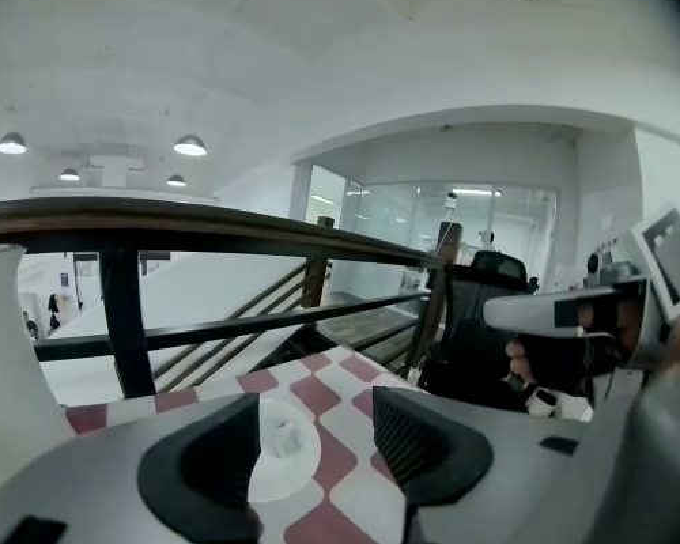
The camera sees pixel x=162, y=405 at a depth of 0.19 m.
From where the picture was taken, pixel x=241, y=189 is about 4.19 m away.
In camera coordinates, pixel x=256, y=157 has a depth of 3.29 m.
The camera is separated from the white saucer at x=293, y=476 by 0.16 m.
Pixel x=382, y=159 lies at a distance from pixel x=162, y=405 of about 4.15 m.
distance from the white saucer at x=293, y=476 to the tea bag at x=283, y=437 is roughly 0.05 m
